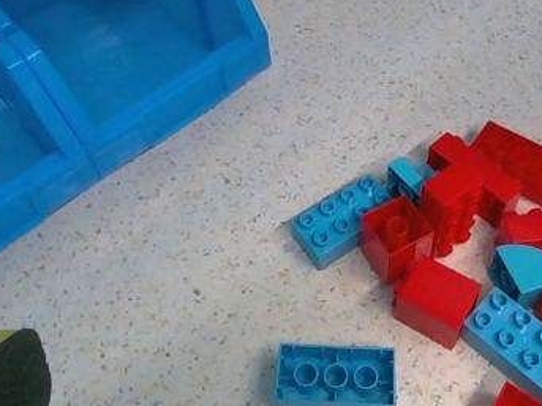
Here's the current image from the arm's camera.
Query: the camera and the spot at <443, 313> less than 20 cm apart?
Result: No
Query: Is the spot at <509, 168> located more distant from the camera compared to the spot at <364, 35>?
Result: No
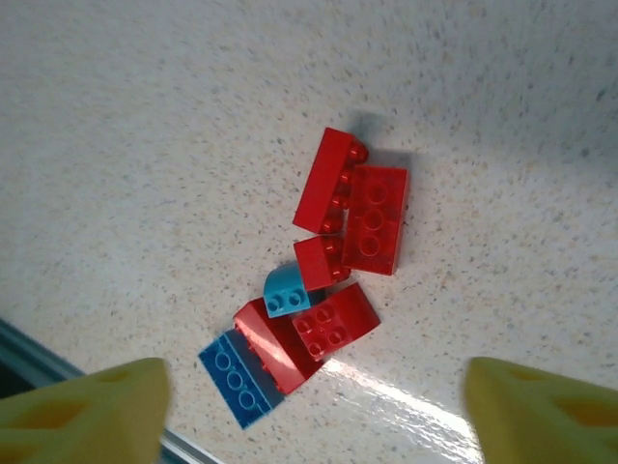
Query: the camera and the spot at <335, 311> less than 50 cm apart?
Result: Yes
Query: Is the spot at <565, 128> located more distant from the camera compared to the spot at <297, 417>?
Result: No
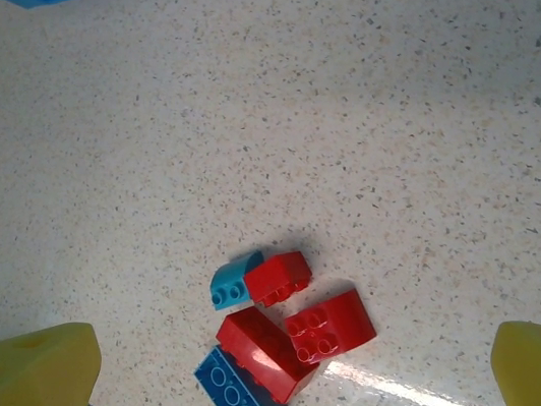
Query: the camera and the spot at <475, 393> less than 10 cm apart?
Result: No
Query: Is the spot at <488, 209> located more distant from the camera compared to the spot at <1, 136>?
Result: No
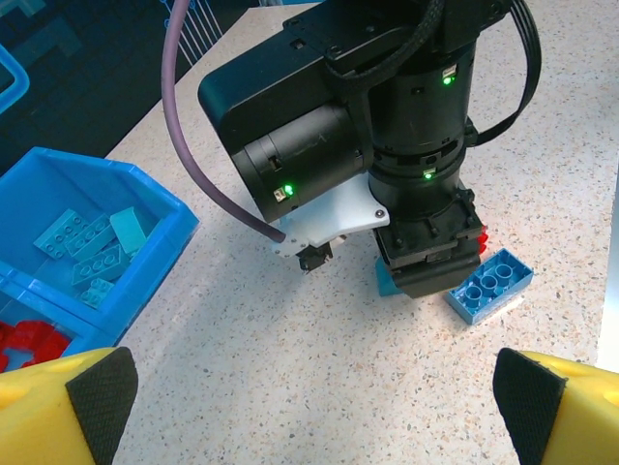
Query: the camera and the spot at <373, 428> less than 20 cm apart?
Result: No
Query: Is the spot at <457, 425> located more distant from the camera compared to the spot at <69, 362>?
Result: Yes
